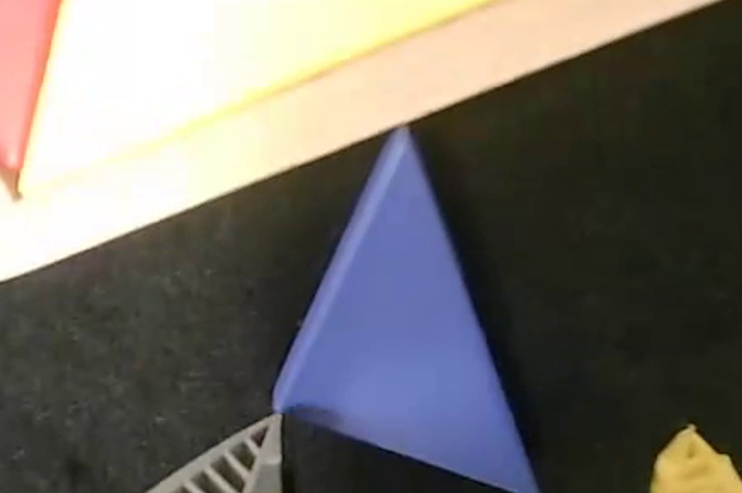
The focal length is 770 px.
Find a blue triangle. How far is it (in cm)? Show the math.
Position in the image: (402, 349)
Opposite edges: (277, 381), (474, 311)
Span in pixels = sqrt((474 - 277)**2 + (381 - 311)**2) = 209 px
True span ~ 3.3 cm
Depth = focal length * true span / span in pixels = 770 * 3.3 / 209 = 12.2 cm
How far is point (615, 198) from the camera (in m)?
0.113
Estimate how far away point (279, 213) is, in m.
0.115
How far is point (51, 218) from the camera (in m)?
0.111
